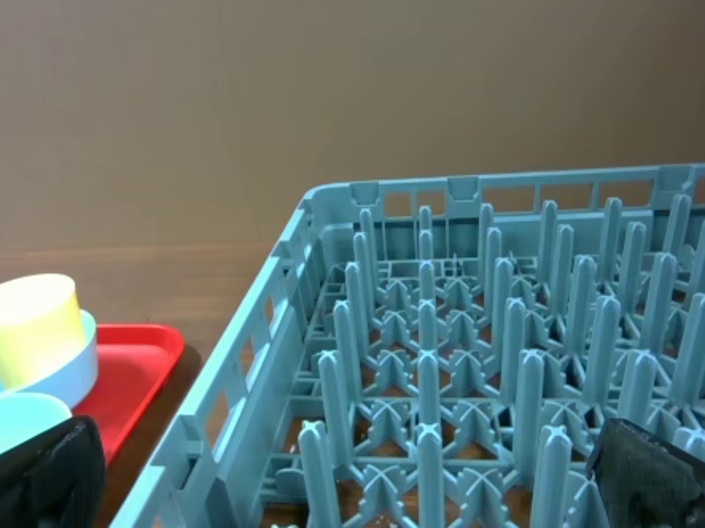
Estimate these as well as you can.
The depth of the grey rack @ (564, 334) is 15.0 inches.
To reach the grey rack @ (564, 334), the hand has to go right.
